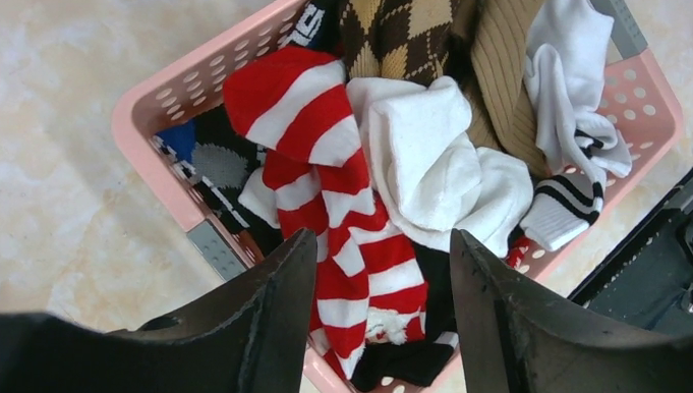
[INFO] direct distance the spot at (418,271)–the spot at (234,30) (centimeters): 15.3
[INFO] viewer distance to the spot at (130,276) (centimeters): 27.7
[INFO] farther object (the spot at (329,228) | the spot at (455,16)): spot at (455,16)
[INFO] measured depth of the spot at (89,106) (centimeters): 27.1
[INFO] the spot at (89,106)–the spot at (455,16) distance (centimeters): 22.5
